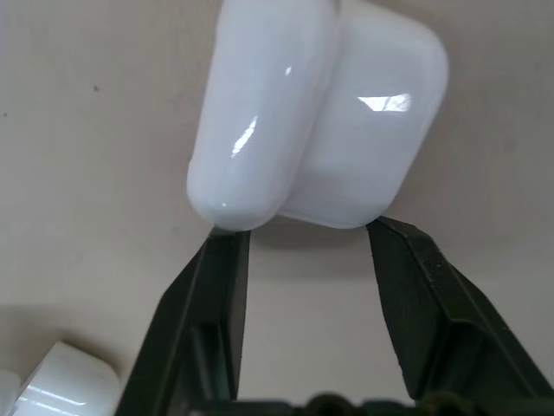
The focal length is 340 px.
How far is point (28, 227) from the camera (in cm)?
10.1
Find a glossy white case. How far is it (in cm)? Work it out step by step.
Location: (325, 91)
Opposite edges: (206, 96), (421, 140)
Size in the image = √((421 - 206)² + (140 - 96)²) = 219 px
Physical size ≈ 4.5 cm
Depth = focal length · physical size / size in the image = 340 · 4.5 / 219 = 7.0 cm
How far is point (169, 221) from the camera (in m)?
0.10
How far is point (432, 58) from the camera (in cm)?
6.6
